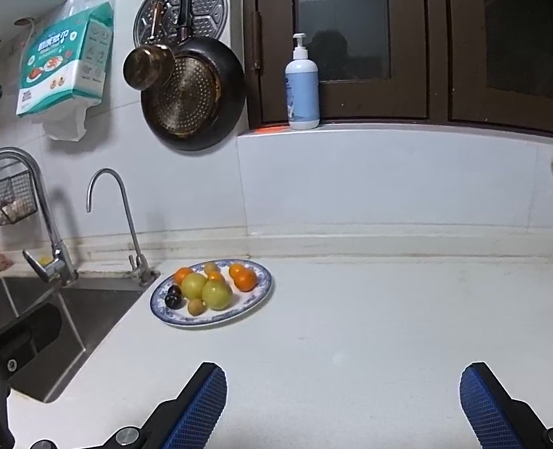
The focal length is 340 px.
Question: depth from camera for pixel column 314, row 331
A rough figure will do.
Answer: 18 inches

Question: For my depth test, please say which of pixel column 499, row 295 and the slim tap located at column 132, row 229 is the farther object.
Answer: The slim tap located at column 132, row 229

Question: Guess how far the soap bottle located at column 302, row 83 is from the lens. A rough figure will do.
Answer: 23 inches

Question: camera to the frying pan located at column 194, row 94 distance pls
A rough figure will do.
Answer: 23 inches

